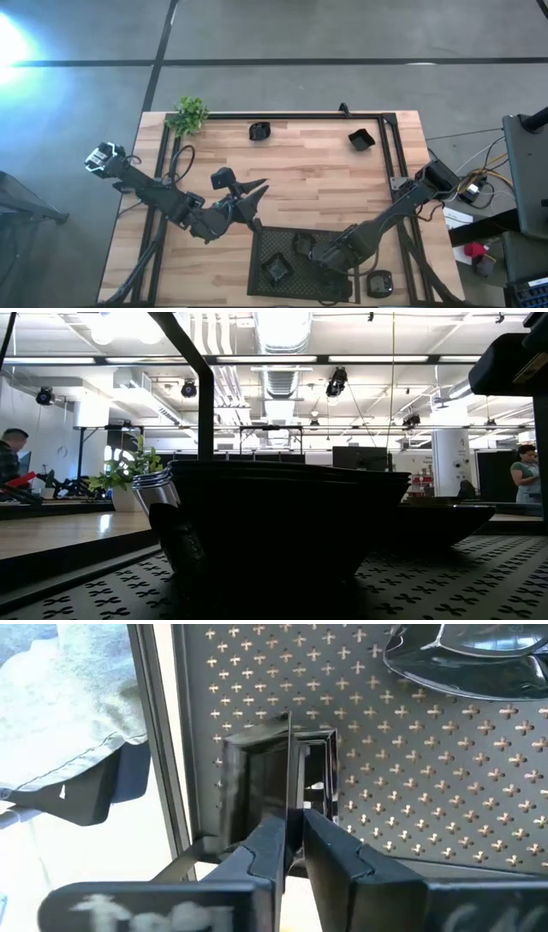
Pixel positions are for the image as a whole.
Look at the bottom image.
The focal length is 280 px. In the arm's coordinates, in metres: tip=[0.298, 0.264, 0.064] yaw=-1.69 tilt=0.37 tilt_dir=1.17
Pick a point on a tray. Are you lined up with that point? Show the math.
Tray: pixel (411, 795)
Going straight down, the gripper lands at: (329, 782)
Offset right in the image: about 0.047 m
Offset up in the image: about -0.003 m
Image right, in the arm's axes = (cos(yaw), sin(yaw)) = (cos(-1.69), sin(-1.69)) = (-0.119, -0.993)
Image up, in the arm's axes = (-sin(yaw), cos(yaw)) = (0.993, -0.119)
Move = offset right * image right + offset up * image up = 0.047 * (-0.119, -0.993) + (-0.003) * (0.993, -0.119) = (-0.009, -0.046) m
Goal = tip + move = (0.298, 0.264) + (-0.009, -0.046) = (0.289, 0.218) m
Distance to move = sqrt((-0.009)^2 + (-0.046)^2) = 0.047 m
Lined up (within 0.02 m)? 0.047 >= 0.02, so no
